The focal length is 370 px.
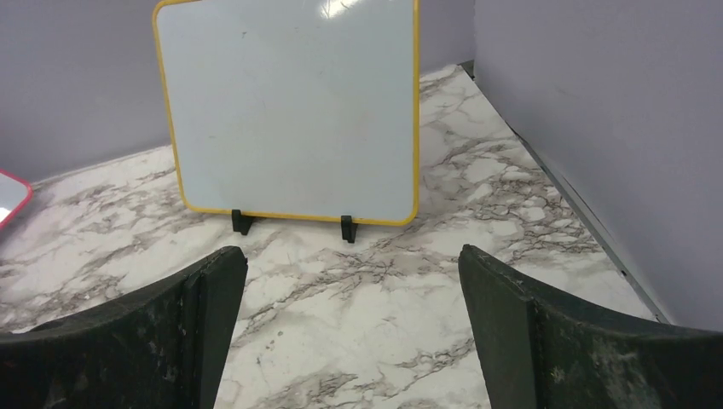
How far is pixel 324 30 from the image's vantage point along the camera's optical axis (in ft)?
1.337

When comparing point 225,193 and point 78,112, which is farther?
point 78,112

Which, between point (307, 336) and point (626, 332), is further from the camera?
point (307, 336)

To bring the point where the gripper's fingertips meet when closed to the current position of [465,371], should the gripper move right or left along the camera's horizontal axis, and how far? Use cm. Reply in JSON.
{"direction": "right", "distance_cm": 10.2}

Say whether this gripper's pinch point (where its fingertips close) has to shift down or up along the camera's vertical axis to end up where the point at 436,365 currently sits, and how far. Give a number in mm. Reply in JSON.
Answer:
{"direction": "down", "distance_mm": 136}

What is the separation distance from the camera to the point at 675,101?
305 millimetres

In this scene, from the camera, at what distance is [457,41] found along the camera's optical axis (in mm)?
677

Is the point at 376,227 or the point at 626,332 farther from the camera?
the point at 376,227

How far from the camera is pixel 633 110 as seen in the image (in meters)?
0.352

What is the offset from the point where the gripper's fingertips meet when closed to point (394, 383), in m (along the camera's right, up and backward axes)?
(0.035, -0.152, -0.207)

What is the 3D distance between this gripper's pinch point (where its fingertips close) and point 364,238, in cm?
32.7

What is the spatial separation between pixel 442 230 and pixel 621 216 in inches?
7.76

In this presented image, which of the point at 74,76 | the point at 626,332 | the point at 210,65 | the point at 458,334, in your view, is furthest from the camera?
the point at 74,76

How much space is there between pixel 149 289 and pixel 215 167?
0.434 metres

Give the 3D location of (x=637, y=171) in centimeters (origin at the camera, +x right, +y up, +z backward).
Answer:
(27.6, 3.6, -36.9)

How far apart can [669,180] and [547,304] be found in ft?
1.122

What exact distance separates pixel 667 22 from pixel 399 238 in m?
0.323

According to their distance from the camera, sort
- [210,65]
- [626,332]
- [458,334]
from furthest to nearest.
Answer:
1. [210,65]
2. [458,334]
3. [626,332]

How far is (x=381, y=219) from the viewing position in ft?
1.465

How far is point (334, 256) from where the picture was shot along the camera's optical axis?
1.527 feet

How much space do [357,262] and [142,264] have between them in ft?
1.015

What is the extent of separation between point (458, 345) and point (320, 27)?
1.210 feet

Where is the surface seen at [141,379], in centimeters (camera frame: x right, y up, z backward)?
(-5.0, -3.9, -8.2)

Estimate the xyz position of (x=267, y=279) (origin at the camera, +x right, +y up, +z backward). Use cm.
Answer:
(-12.1, -9.0, -46.2)

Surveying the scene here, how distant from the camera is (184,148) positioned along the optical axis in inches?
20.08

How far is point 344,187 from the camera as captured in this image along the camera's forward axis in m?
0.452

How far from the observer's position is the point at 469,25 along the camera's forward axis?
660 millimetres
